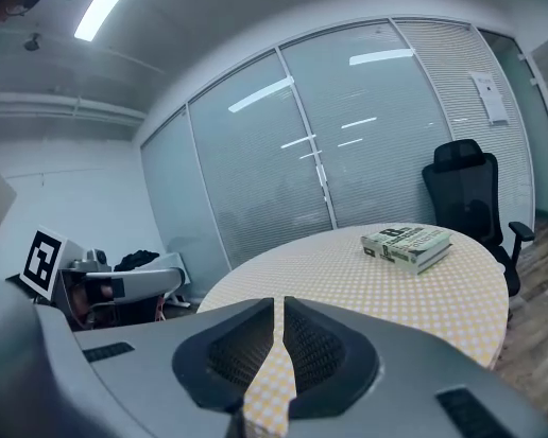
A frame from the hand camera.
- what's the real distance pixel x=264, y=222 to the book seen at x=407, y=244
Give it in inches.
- Approximately 44 in.
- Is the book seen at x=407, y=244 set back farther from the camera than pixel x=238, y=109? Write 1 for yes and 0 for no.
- 0
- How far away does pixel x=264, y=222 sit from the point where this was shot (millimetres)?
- Approximately 1381 mm.
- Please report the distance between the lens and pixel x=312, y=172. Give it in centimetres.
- Approximately 117 cm.
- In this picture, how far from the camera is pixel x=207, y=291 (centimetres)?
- Approximately 183 cm.
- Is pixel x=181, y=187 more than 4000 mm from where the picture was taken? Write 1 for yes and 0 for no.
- 0
